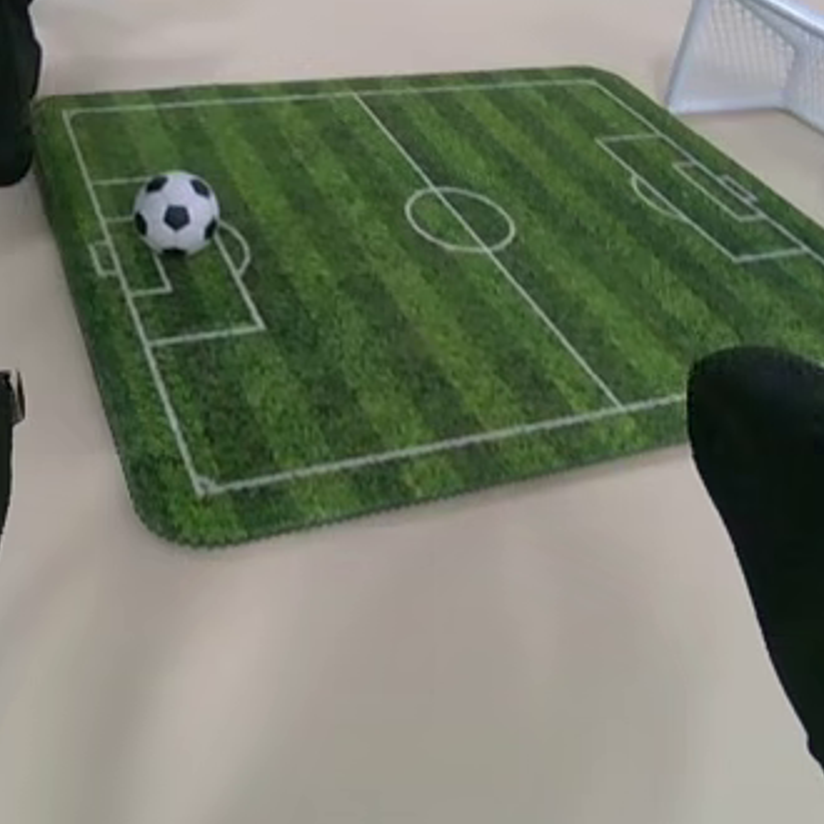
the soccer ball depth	25.8 cm
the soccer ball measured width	2.2 cm
